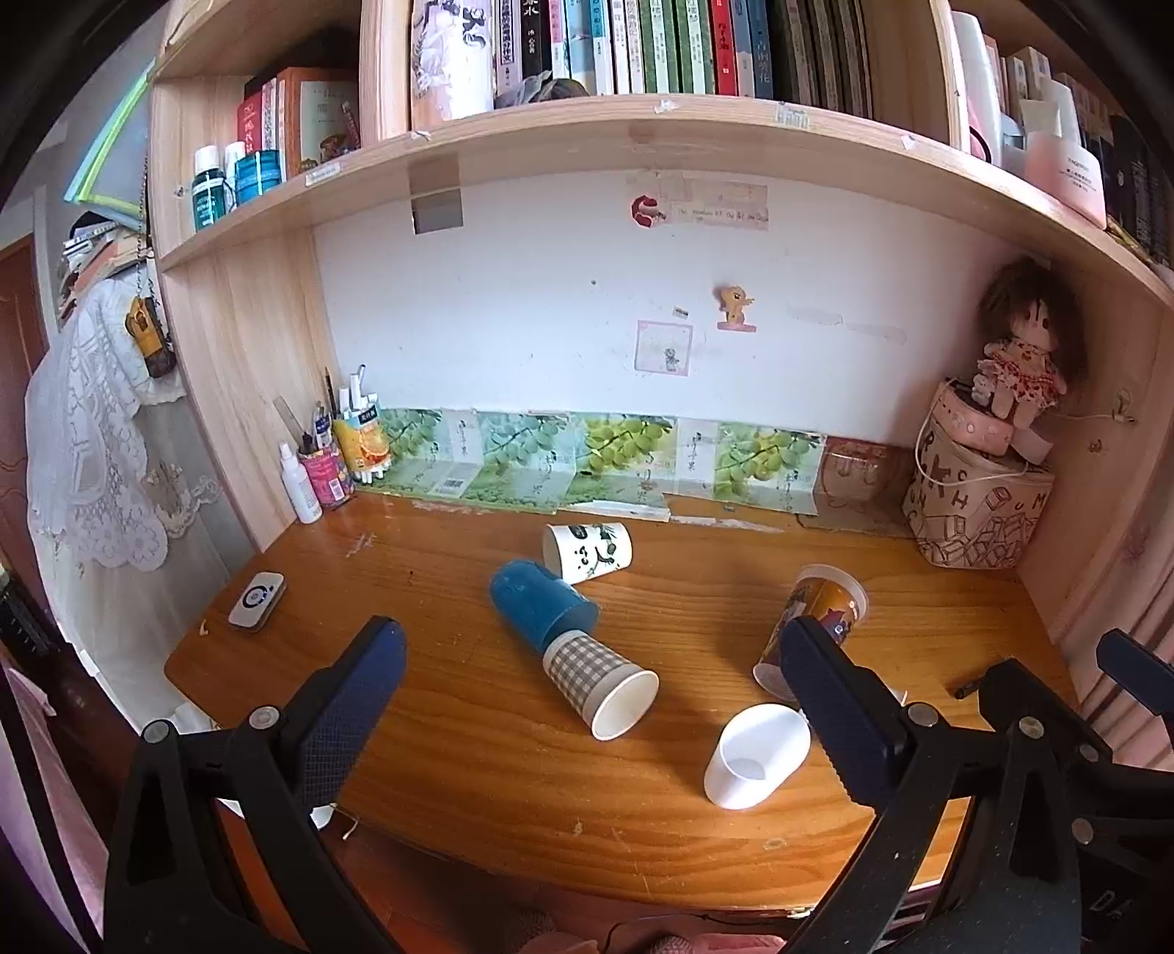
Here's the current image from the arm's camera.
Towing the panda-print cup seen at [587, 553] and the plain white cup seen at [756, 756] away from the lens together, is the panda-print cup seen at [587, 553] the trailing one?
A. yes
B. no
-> B.
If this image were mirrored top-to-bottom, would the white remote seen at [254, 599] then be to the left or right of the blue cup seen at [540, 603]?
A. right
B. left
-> B.
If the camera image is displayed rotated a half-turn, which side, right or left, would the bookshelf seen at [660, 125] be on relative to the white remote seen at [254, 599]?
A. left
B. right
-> A.
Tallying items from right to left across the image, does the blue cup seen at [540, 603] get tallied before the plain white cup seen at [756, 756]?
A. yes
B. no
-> B.
